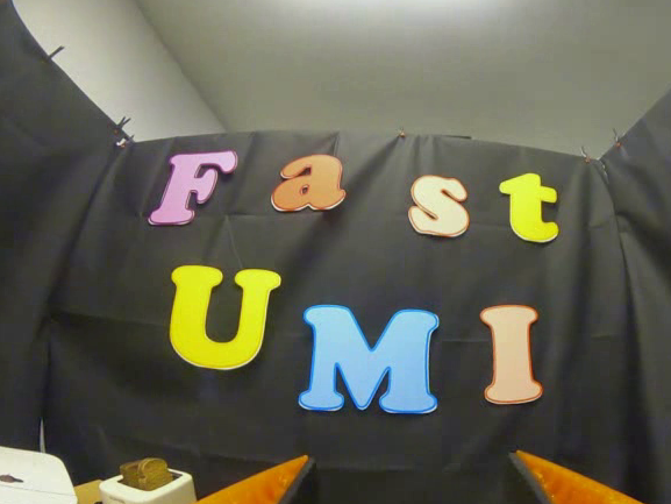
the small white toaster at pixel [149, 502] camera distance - 0.446 meters
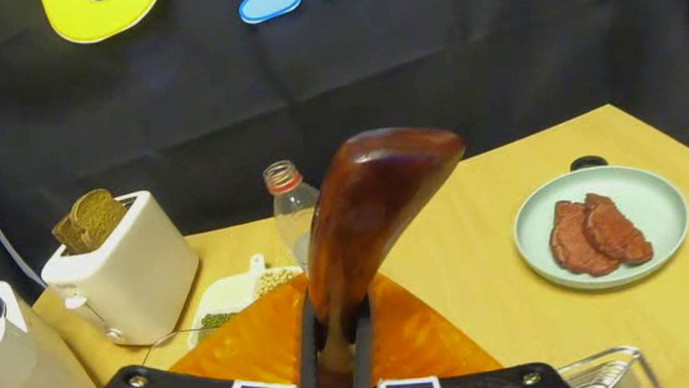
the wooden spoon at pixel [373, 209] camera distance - 0.090 meters
